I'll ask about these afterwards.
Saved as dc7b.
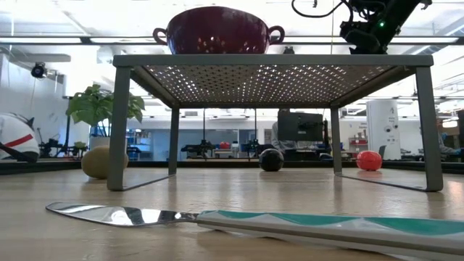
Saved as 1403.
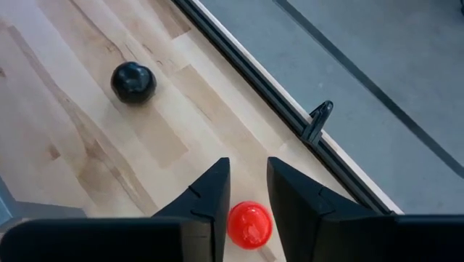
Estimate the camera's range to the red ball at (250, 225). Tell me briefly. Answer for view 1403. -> Its depth is about 27.0 cm.
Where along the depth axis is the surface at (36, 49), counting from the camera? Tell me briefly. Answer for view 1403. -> The depth is 35.0 cm.
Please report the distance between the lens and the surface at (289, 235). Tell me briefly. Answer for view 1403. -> Roughly 7.9 cm from the viewpoint.
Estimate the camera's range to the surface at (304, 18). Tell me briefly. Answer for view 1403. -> Looks like 165.1 cm.
